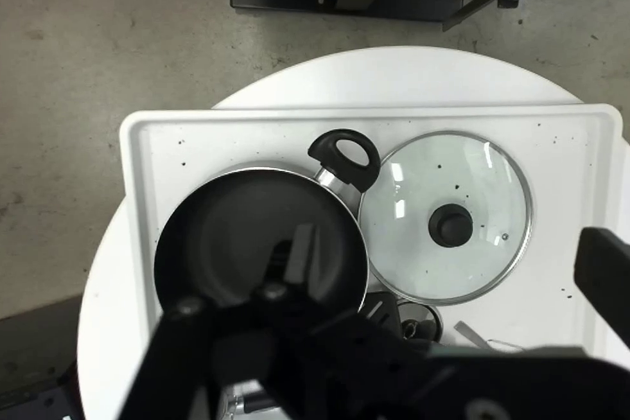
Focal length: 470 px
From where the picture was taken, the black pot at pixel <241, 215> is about 65.5 cm away.
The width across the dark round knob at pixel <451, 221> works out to 6.0 cm.
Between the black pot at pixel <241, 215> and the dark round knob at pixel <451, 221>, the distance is 29.0 cm.
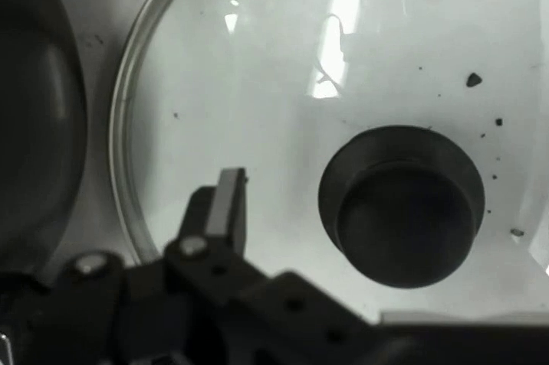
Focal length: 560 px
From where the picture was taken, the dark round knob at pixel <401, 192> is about 19.7 cm away.
